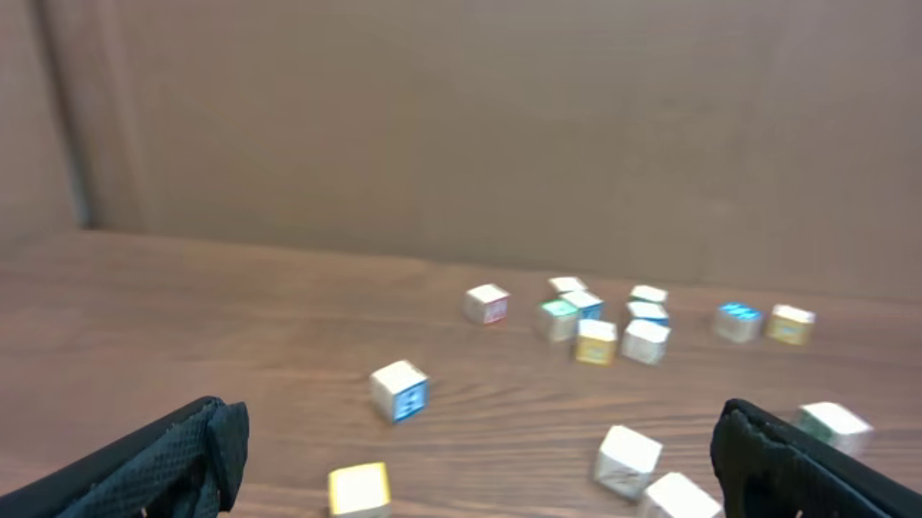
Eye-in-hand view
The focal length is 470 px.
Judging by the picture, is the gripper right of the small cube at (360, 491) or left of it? right
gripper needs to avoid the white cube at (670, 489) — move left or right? left
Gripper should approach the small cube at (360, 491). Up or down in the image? down
